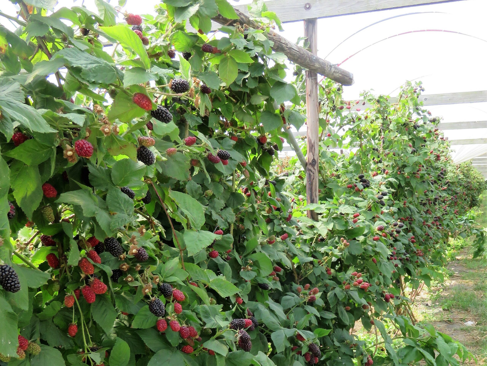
closest to cam between point (123, 210) and point (351, 227)? point (123, 210)
Not the pixel distance, the real one: how far is the wooden stake near (311, 122) from point (351, 227)? 0.77 m
is the camera less than 5.1 m away from the wooden stake near (311, 122) yes
